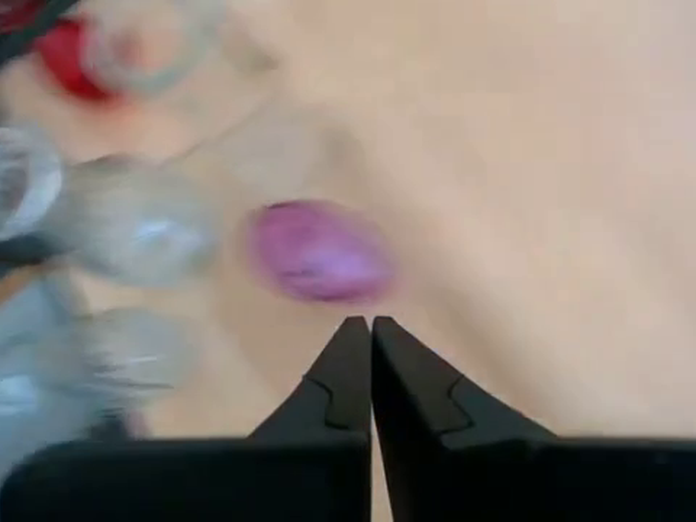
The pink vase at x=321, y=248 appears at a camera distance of 21.2 cm.
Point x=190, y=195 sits 29.4 cm from the camera.
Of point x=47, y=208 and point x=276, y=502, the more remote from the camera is point x=47, y=208.
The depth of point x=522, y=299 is 30.6 cm.
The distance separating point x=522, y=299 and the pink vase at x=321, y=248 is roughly 15.8 cm.
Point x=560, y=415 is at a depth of 29.3 cm.
